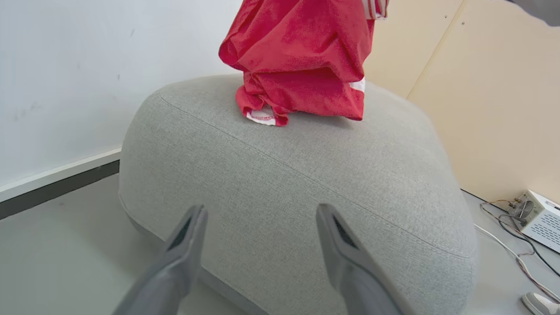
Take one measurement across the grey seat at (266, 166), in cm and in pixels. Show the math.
Actual size: about 50.8 cm
Edges: (153, 92), (466, 299)
Apparent size = sqrt((466 - 153)^2 + (299 - 92)^2) = 375 px
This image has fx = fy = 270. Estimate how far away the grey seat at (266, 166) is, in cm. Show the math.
Distance = focal length * actual size / apparent size = 270 * 50.8 / 375 = 36.6 cm
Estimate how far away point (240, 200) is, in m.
0.360
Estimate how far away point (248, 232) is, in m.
0.368
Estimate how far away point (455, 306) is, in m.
0.319
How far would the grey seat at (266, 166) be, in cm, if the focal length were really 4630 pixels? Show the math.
Distance = focal length * actual size / apparent size = 4630 * 50.8 / 375 = 627.2 cm
